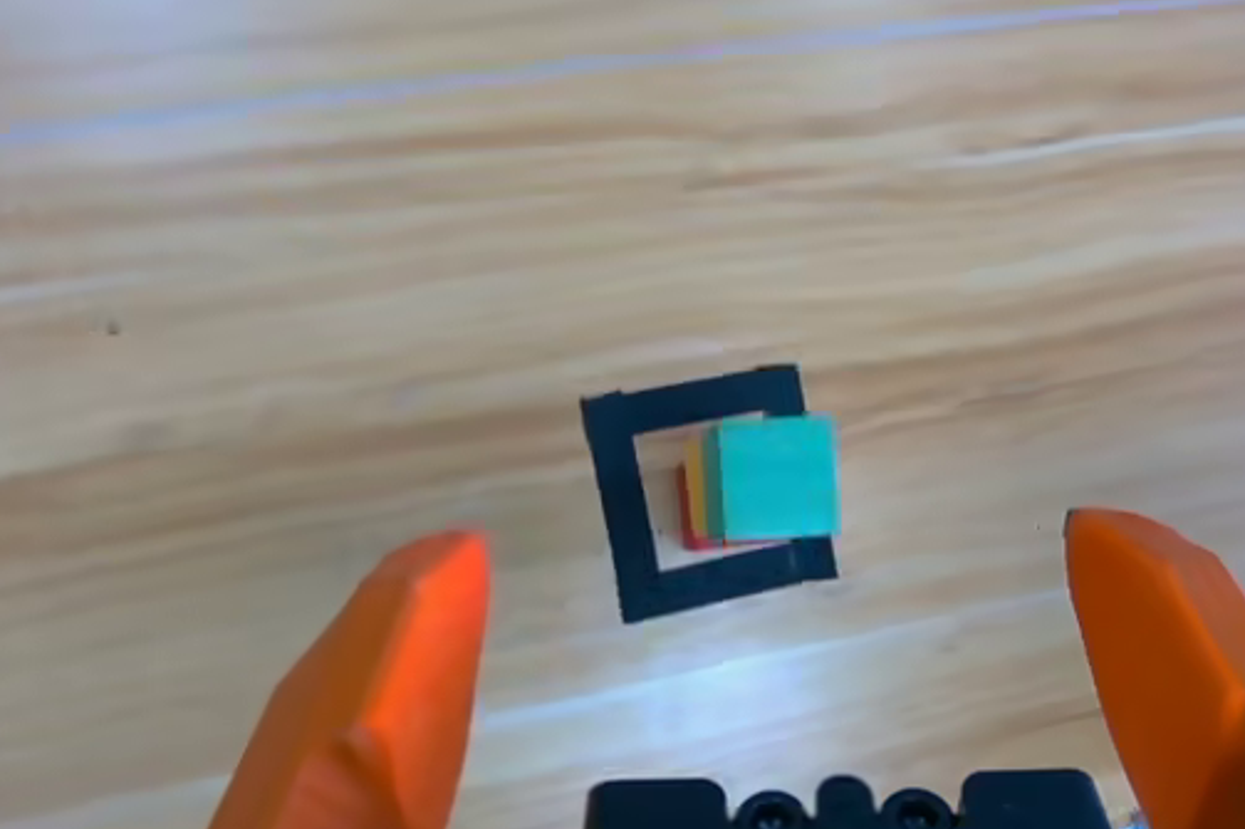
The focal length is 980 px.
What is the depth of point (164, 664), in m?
0.404
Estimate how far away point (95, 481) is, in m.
0.405
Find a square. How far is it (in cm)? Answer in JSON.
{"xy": [612, 503], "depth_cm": 43.9}
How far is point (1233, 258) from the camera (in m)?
0.497
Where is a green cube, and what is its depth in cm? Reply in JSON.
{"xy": [780, 476], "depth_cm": 35.7}
